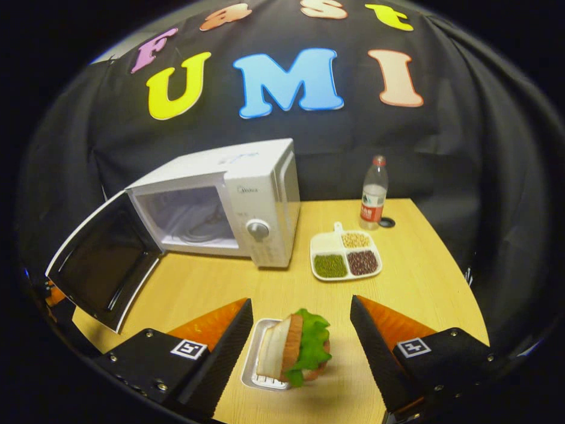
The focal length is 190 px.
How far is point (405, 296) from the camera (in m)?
0.31
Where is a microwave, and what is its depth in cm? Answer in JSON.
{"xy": [180, 218], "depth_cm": 51.1}
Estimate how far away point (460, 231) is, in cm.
63.3
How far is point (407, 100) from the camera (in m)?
0.44
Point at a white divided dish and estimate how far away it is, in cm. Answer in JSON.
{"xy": [326, 244], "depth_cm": 47.0}
